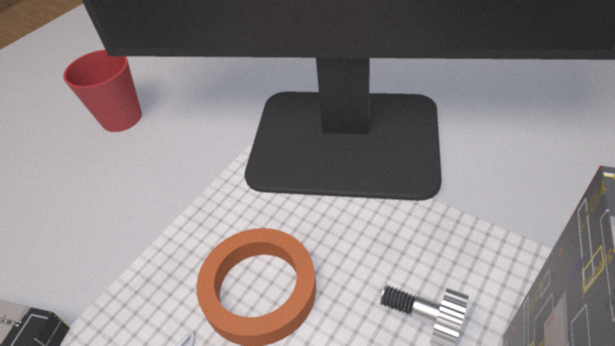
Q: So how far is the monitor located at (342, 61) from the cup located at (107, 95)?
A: roughly 11.5 in
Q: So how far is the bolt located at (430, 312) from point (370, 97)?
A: roughly 12.0 in
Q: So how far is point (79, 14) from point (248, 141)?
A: roughly 19.4 in
